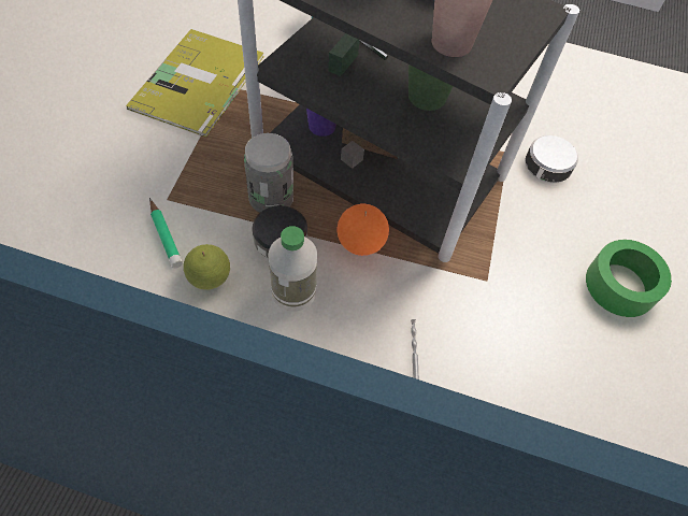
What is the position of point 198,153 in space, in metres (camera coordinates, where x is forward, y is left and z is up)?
(1.057, 0.250, 0.180)

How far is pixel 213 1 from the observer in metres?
1.274

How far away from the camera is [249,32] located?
2.788ft

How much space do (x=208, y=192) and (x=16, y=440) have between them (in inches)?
19.21

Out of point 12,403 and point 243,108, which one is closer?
point 12,403

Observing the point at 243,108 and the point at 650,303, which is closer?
the point at 650,303

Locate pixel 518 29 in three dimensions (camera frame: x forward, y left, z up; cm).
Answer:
(75.3, -21.5, 28.2)

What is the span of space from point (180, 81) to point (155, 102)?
0.222 ft

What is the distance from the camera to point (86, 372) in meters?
0.470

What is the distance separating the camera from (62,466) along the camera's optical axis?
106.1 cm

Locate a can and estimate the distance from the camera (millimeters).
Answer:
(552, 158), 1050 millimeters

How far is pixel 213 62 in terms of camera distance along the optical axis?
1163mm

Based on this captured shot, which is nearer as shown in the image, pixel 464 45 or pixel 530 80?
pixel 464 45

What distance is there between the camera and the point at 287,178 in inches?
36.80

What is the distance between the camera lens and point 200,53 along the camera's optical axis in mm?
1175

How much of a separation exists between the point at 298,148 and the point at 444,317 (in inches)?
15.13

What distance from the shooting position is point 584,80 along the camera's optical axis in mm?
1213

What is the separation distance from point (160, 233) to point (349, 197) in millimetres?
304

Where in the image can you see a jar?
[269, 171]

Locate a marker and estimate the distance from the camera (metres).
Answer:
(165, 235), 0.945 metres
